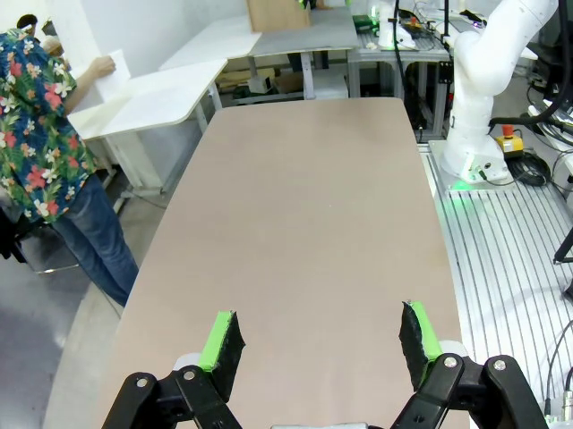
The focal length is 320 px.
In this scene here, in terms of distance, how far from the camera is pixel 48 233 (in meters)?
2.187

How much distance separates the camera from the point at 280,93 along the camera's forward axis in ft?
7.213

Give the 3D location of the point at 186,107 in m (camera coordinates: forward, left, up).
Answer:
(1.121, 0.380, 0.424)

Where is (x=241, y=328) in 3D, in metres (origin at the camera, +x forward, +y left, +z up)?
(0.509, 0.078, -0.176)

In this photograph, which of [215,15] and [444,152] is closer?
[444,152]

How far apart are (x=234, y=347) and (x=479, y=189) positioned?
0.903 m

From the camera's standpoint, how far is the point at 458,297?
0.626m

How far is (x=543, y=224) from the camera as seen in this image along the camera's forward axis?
699 mm

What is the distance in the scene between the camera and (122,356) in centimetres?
49.1

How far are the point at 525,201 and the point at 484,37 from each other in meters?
0.483

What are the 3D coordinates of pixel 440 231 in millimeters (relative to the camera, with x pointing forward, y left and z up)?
(580, -292, -19)

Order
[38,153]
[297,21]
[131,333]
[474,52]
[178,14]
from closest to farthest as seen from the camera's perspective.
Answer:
[131,333], [474,52], [38,153], [297,21], [178,14]

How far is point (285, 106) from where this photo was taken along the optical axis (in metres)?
0.985

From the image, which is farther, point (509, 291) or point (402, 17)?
point (402, 17)

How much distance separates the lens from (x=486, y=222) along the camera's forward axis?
74.2cm

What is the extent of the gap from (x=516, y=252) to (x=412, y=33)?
5.878ft

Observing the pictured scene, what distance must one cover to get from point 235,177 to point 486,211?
26.39 inches

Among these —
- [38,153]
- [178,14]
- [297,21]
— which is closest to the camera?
[38,153]

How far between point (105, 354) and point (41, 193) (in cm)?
104.6

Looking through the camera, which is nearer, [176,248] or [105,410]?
[105,410]

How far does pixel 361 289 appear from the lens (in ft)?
1.730

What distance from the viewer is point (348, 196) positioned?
0.677 metres

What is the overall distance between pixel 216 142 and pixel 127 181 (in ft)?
6.282
